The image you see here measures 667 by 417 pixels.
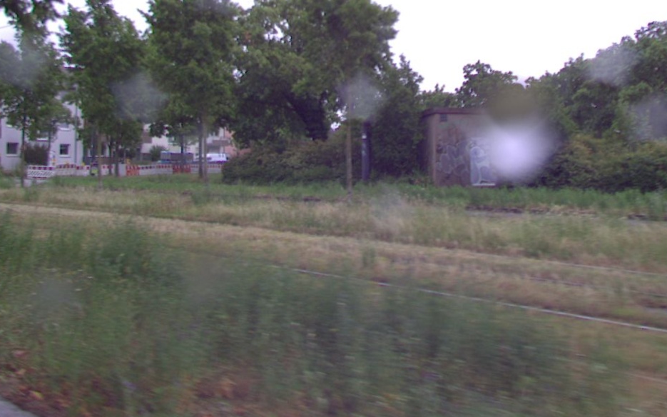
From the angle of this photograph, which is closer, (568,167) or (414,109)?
(568,167)

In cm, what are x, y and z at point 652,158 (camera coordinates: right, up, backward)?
(1055, 158, -2276)

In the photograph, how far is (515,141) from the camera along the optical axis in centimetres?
2645

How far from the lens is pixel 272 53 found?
3803 centimetres

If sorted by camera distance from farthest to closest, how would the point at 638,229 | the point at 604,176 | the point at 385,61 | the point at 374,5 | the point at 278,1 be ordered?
the point at 278,1 → the point at 604,176 → the point at 385,61 → the point at 374,5 → the point at 638,229

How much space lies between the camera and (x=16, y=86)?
93.3 ft

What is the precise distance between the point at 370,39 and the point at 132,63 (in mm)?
11524

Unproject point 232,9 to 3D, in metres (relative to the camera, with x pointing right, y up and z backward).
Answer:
(-3.13, 5.99, -21.98)

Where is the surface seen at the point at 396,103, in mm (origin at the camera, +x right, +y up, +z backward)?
(2635, 4248, -29191)

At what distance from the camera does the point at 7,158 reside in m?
72.2

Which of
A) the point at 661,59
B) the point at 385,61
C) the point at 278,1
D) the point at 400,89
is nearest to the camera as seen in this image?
the point at 385,61

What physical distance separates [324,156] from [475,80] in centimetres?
2610

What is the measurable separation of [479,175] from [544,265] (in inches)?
780

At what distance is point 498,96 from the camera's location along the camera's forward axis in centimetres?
5602

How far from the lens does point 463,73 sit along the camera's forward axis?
5877 centimetres

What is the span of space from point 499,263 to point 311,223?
19.6 feet

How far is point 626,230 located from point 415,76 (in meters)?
19.5

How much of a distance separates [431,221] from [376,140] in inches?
684

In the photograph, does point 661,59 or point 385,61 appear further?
point 661,59

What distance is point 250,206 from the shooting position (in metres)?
20.1

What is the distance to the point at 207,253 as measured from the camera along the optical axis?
39.9 feet

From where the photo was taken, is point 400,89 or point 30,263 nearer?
point 30,263

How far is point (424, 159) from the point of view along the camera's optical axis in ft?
102
